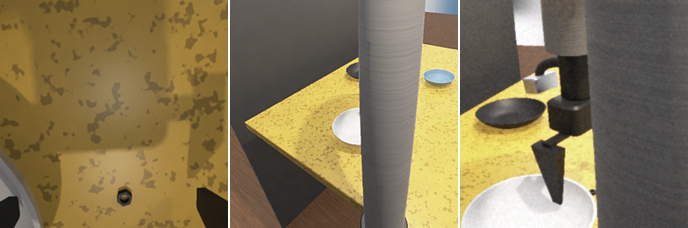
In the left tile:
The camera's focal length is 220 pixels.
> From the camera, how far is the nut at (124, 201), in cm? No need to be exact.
Estimated at 16 cm.
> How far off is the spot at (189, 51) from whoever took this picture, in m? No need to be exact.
Roughly 0.14 m.
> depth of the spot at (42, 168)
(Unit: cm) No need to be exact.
Maybe 15 cm.
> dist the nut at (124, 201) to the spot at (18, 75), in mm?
Around 109 mm.
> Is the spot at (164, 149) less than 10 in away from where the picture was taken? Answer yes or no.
Yes
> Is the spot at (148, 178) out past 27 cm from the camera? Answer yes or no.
No
